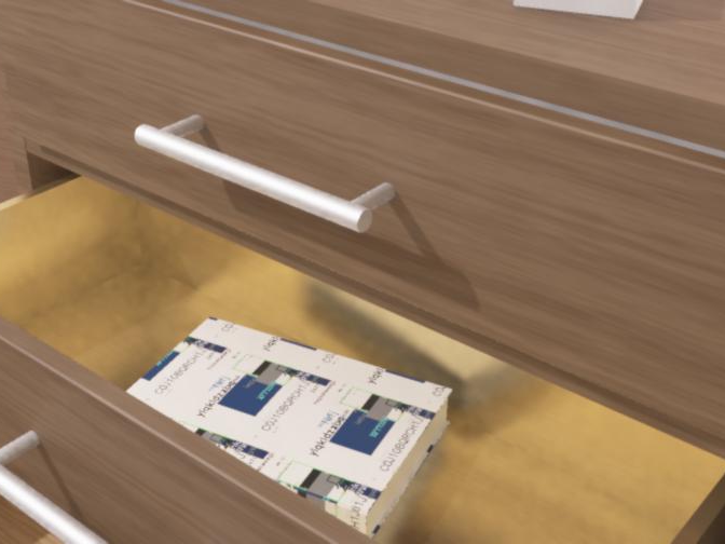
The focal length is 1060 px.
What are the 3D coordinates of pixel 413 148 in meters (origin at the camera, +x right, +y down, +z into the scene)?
(0.023, -0.055, 0.470)

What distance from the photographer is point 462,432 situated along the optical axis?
0.634 meters

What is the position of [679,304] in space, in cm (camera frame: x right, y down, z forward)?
(12.3, 1.3, 41.7)

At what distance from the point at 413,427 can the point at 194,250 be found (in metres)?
0.235

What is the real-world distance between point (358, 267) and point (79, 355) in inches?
10.17

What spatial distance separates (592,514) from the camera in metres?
0.577

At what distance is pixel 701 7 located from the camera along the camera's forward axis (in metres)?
0.487

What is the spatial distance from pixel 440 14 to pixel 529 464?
27.0cm

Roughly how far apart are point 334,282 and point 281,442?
9.7 cm

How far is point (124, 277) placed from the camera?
2.557 ft

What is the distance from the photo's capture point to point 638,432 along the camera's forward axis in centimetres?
56.2

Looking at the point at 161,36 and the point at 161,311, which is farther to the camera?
the point at 161,311

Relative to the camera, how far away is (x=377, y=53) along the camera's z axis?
47.8 centimetres

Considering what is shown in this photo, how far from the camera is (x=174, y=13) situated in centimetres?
53.6

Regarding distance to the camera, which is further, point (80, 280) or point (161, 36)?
point (80, 280)

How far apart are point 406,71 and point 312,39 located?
12.62 inches

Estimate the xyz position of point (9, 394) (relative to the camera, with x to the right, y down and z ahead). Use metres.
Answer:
(-0.181, 0.063, 0.538)

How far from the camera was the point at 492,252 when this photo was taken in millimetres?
466

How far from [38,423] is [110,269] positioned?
0.257 meters

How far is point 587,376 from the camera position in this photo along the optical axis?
46.0cm
